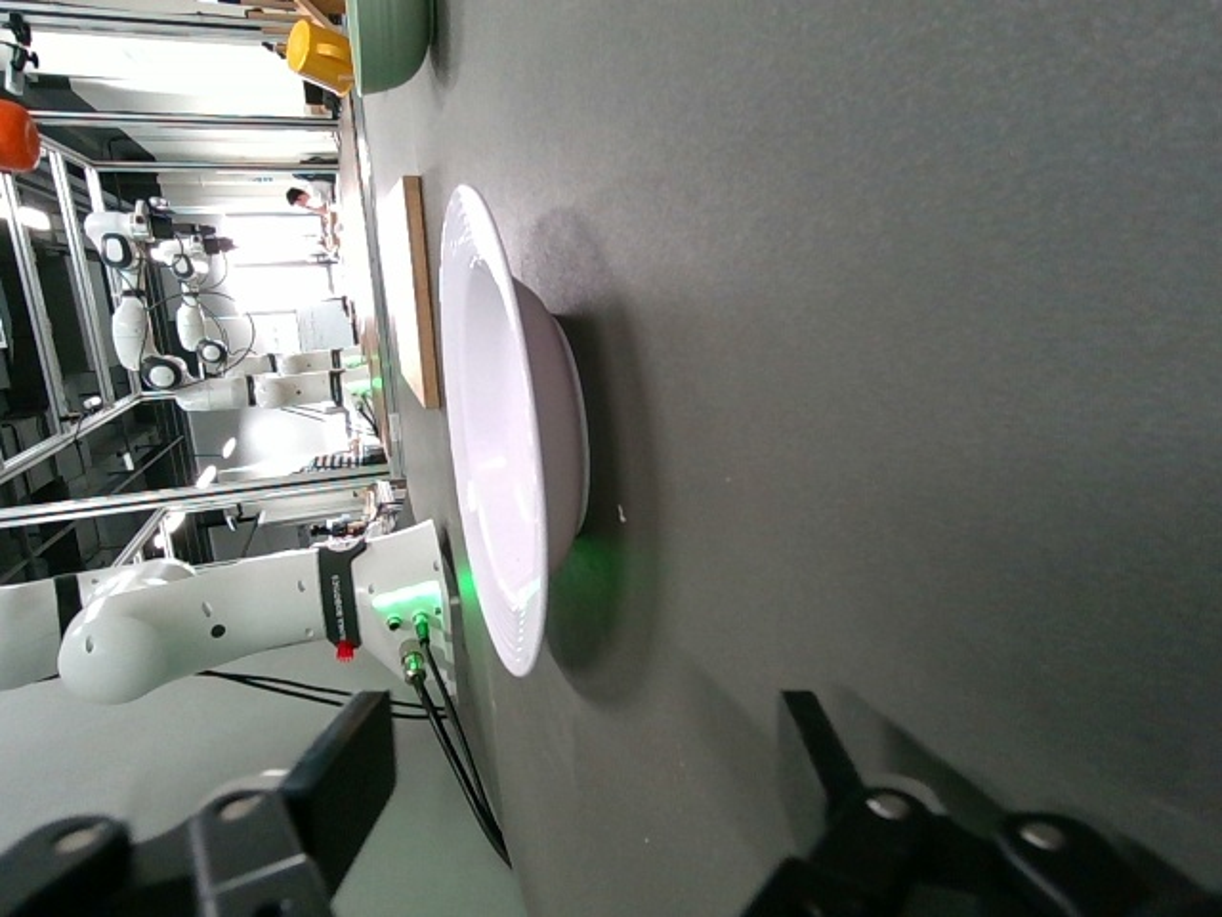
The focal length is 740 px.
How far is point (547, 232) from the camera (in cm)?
32.0
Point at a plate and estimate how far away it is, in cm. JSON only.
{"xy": [516, 463], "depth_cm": 37.7}
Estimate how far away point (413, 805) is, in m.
0.808
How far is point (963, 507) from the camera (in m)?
0.119
